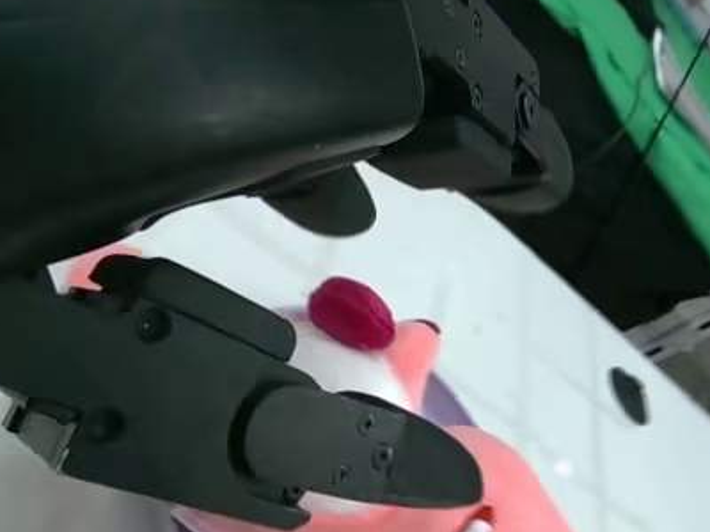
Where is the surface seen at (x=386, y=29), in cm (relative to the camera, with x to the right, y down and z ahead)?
(0.4, -2.9, 8.8)

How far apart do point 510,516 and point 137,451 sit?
18.8 cm

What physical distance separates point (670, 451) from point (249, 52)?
2.096 feet

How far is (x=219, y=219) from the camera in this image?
0.389m

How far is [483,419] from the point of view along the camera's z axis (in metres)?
0.447

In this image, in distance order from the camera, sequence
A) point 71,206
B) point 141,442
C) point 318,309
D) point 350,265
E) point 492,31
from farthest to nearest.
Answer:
1. point 350,265
2. point 318,309
3. point 492,31
4. point 141,442
5. point 71,206

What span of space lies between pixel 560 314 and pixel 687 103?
0.581 metres

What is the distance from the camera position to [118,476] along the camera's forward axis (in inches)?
3.50

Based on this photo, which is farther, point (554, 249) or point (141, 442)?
point (554, 249)

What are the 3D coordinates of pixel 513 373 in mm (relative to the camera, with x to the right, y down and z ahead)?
(116, 79, 503)

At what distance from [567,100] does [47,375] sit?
81.4cm

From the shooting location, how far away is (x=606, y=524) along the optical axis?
0.476 m

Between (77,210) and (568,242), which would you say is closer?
(77,210)

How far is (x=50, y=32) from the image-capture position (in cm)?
6.0

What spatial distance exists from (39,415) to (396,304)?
0.375 meters

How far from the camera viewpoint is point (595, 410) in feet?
1.815

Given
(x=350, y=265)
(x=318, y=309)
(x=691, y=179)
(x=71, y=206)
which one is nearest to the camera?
(x=71, y=206)

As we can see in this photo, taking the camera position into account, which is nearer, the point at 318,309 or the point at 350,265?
the point at 318,309

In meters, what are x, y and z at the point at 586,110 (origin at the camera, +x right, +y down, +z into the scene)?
(0.275, -0.184, 0.821)

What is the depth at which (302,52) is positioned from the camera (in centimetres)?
7.7

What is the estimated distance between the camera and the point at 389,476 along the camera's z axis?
126mm

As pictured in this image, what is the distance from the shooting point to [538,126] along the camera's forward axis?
0.458 ft
